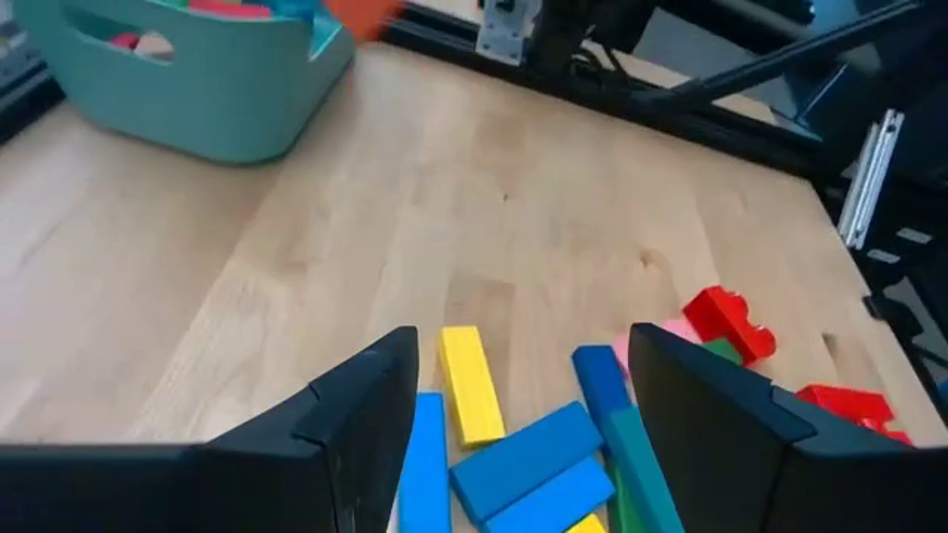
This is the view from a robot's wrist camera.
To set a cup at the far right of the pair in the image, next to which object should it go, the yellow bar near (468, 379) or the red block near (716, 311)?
the red block
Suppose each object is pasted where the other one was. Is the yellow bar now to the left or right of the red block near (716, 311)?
right
